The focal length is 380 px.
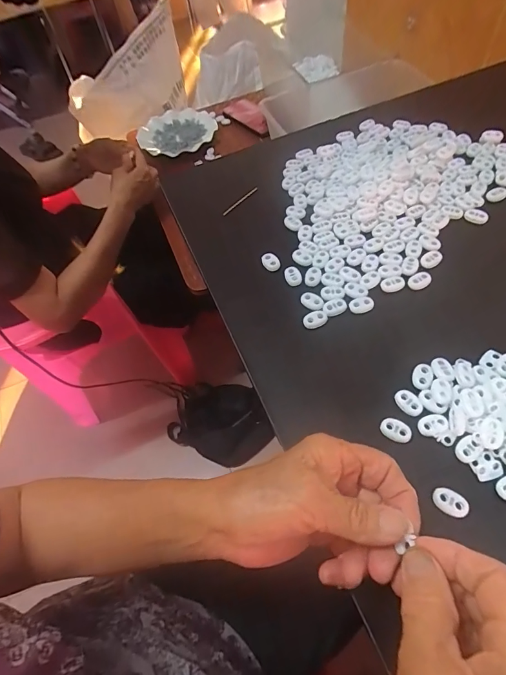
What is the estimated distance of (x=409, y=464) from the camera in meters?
0.286

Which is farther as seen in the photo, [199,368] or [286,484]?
[199,368]

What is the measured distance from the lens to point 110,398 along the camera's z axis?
42.66 inches

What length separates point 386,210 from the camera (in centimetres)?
40.9

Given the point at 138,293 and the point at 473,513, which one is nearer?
the point at 473,513

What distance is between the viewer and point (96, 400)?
3.523ft

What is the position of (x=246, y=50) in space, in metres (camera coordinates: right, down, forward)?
(-0.020, -0.861, 1.151)

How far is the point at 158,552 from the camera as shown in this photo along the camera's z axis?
9.91 inches

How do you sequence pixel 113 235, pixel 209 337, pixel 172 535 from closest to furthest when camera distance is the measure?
pixel 172 535 < pixel 113 235 < pixel 209 337

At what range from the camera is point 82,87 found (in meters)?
1.177

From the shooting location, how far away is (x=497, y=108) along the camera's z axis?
58.7 cm

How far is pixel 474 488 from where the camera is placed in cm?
27.0

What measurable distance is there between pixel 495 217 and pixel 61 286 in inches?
26.01

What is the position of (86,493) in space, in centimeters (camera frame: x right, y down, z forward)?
(-12.3, 11.6, 28.5)

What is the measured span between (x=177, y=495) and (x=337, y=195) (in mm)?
348

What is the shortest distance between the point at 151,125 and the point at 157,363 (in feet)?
2.000

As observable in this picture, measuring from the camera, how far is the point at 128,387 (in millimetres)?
1070

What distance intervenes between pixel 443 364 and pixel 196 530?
8.95 inches

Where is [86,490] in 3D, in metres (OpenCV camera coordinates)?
(-0.125, 0.115, 0.288)

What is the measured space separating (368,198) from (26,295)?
1.877 ft

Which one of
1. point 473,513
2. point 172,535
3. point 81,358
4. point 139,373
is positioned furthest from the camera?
point 139,373

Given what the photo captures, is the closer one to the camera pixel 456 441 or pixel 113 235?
pixel 456 441

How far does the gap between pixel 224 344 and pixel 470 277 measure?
1.118m
